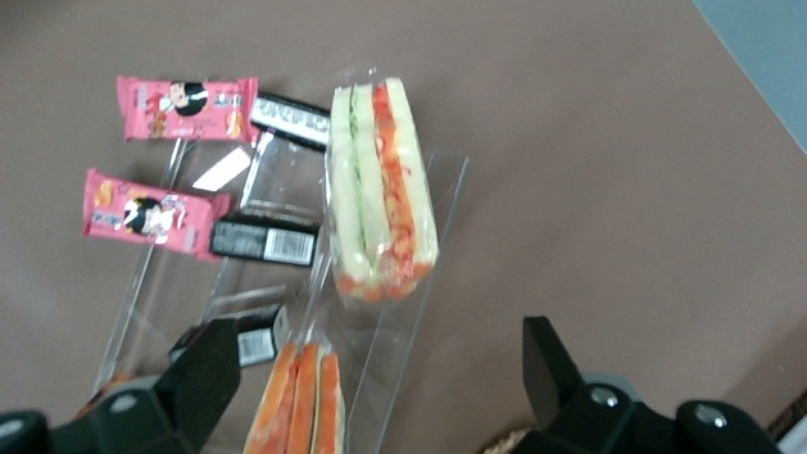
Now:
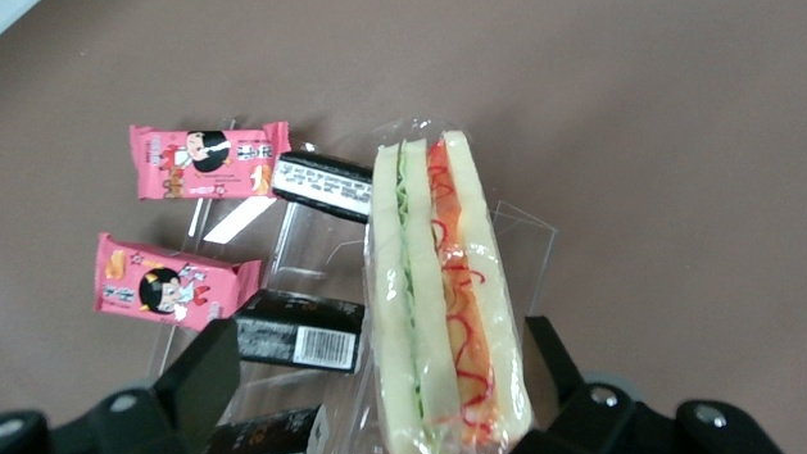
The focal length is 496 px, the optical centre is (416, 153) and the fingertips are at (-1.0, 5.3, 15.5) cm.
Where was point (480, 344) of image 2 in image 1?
[405, 207]
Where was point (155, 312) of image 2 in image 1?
[139, 234]
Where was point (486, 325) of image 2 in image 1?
[410, 196]
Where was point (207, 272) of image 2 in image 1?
[185, 201]
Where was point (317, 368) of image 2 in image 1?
[282, 265]
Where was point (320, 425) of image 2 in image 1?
[281, 318]
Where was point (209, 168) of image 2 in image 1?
[190, 113]
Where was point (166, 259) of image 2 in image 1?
[149, 189]
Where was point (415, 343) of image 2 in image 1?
[360, 208]
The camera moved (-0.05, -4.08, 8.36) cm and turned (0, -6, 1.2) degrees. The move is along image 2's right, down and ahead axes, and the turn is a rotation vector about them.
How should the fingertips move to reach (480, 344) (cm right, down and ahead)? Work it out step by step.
In image 1: (405, 207)
Lens distortion: small
With the camera's turn undone = (405, 207) rotated by (0, 6, -1.2) degrees = (458, 207)
Parallax in y = 207 - 344 = -137 px
Pixels from centre = 207 - 153 = 54 px
Depth = (focal length · move down - pixels from centre · move ahead) / parallax = (496 · (-4.08) - 54 · 8.36) / (-137) = (-2023.68 - 451.44) / (-137) = -2475.12 / (-137) = 18.1 cm
Right of the camera = (x - centre x) · depth / focal length = (480 - 416) · 18.1 / 496 = 2.3 cm
Down from the camera = (y - centre y) · depth / focal length = (344 - 153) · 18.1 / 496 = 7.0 cm
Offset = (right, down, depth) - fingertips = (2.3, 7.0, 18.1) - (-1.0, 5.3, 15.5) = (3.3, 1.7, 2.6) cm
Would closing now pinch that exact spot? no
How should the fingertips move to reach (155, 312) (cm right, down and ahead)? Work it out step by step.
In image 1: (139, 234)
Lens distortion: small
With the camera's turn undone = (139, 234) rotated by (0, 6, -1.2) degrees = (205, 235)
Parallax in y = 235 - 312 = -77 px
Pixels from centre = 235 - 153 = 82 px
Depth = (focal length · move down - pixels from centre · move ahead) / parallax = (496 · (-4.08) - 82 · 8.36) / (-77) = (-2023.68 - 685.52) / (-77) = -2709.2 / (-77) = 35.2 cm
Right of the camera ≈ -18.7 cm
Down from the camera ≈ 11.4 cm
Offset = (right, down, depth) - fingertips = (-18.7, 11.4, 35.2) - (-1.0, 5.3, 15.5) = (-17.7, 6.1, 19.7) cm
Would closing now pinch that exact spot? no
